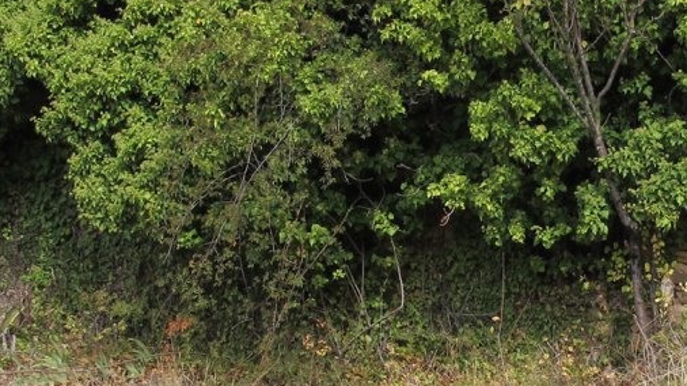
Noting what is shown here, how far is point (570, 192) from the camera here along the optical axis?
10380 mm

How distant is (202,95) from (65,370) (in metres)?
3.08

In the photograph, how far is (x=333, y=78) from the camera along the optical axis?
10790 millimetres

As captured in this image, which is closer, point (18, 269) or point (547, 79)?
point (547, 79)

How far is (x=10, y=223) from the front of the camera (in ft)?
45.9

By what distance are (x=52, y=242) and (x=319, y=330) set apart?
136 inches

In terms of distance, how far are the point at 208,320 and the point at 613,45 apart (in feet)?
15.2

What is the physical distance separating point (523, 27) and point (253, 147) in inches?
99.2

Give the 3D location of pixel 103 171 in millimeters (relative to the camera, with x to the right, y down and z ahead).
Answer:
(-2138, -204, 11622)

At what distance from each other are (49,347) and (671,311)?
246 inches

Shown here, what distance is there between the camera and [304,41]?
424 inches

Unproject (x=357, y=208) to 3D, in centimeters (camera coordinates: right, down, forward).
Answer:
(14, 14, 1142)

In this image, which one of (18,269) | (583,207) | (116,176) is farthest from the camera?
(18,269)

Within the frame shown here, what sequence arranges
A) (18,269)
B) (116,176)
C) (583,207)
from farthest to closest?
1. (18,269)
2. (116,176)
3. (583,207)

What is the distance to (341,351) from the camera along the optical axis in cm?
1131

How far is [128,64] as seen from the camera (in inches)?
465

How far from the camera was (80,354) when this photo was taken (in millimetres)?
12654

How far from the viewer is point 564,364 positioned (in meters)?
10.4

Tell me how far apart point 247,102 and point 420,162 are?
158 centimetres

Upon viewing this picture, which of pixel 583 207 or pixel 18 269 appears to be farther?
pixel 18 269

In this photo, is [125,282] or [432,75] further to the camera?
[125,282]

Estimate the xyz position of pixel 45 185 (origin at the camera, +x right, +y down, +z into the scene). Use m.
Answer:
(-3.09, -0.10, 13.58)

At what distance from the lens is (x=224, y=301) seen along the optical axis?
11.8 m
